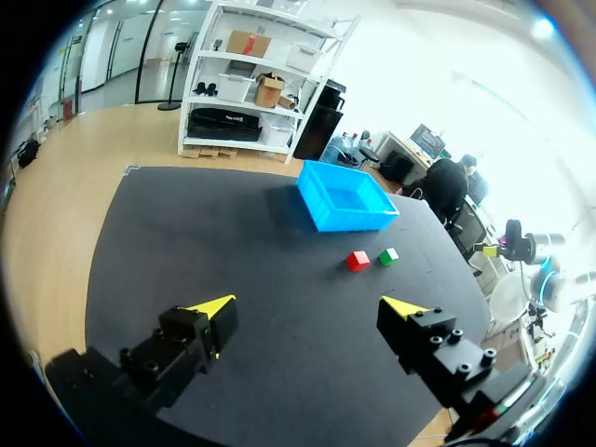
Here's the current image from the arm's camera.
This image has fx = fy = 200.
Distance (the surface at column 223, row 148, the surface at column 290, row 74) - 3 ft
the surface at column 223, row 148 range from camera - 5 ft
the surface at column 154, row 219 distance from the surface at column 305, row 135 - 6 ft
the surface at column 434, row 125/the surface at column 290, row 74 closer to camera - the surface at column 290, row 74
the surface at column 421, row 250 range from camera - 2 ft
